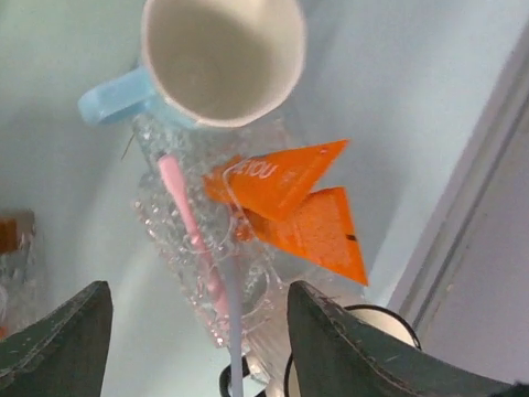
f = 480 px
Question: does the gripper need to shift right to line up with the toothbrush near column 168, row 165
Answer: no

Question: Is the light blue mug near column 224, row 25 leftward or rightward of the gripper?
Answer: right

Question: What's the approach distance from the fingertips to the toothbrush near column 168, row 165 (inches)? Number only.
Answer: 4.0

